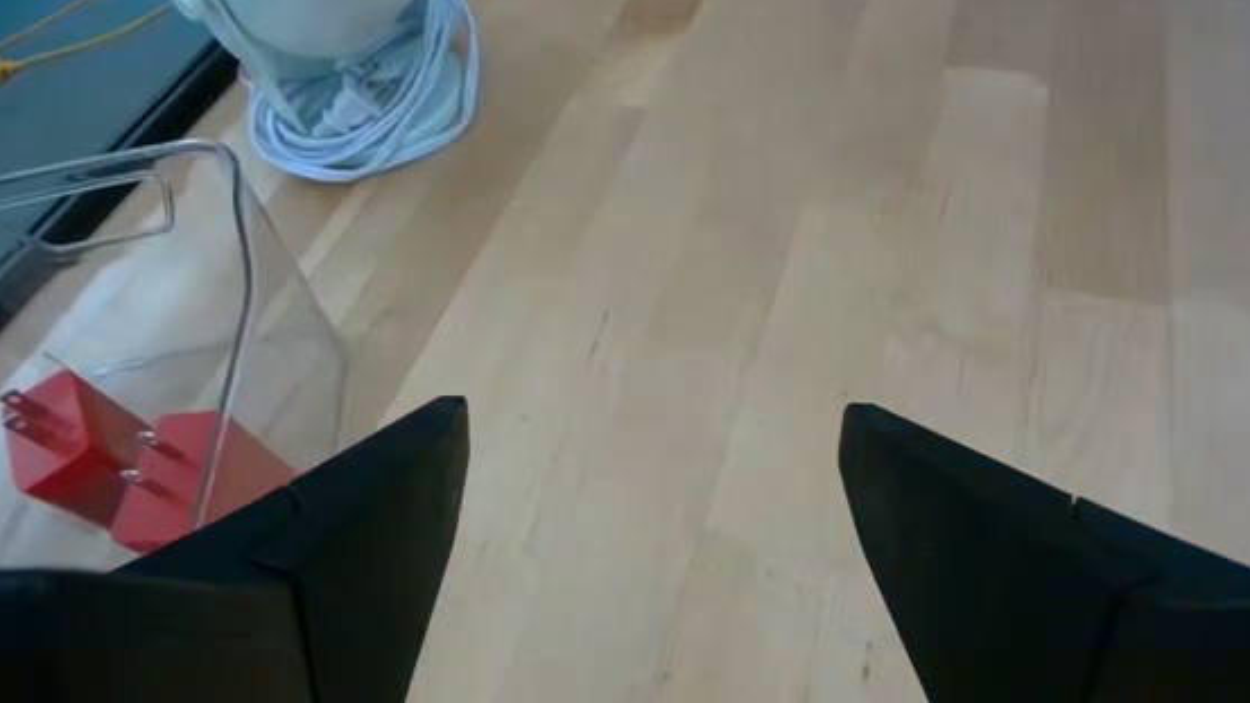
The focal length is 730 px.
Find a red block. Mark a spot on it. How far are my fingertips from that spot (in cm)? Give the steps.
Where the fingertips would meet: pixel (650, 432), depth: about 11.0 cm
Red block: pixel (71, 432), depth: about 25.9 cm
Ahead = object depth - fingertip depth = 25.9 - 11.0 = 14.9 cm
Right of the fingertips: about -19.3 cm
Down from the fingertips: about 2.7 cm
Distance = sqrt(ahead^2 + right^2 + down^2) = sqrt(14.9^2 + (-19.3)^2 + 2.7^2) = 24.5 cm
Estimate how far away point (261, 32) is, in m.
0.34
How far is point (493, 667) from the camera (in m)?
0.24
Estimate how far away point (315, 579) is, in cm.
6.1
